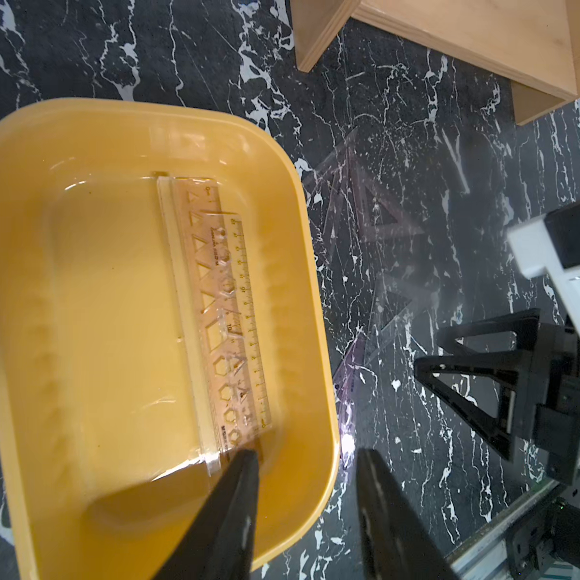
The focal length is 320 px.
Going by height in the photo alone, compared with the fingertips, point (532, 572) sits lower.
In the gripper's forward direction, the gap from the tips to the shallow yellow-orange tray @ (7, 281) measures 8.1cm.
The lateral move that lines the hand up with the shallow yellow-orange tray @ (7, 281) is 14.9cm left.
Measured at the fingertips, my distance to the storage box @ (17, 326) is 16.3cm.
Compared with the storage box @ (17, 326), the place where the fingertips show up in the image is lower.
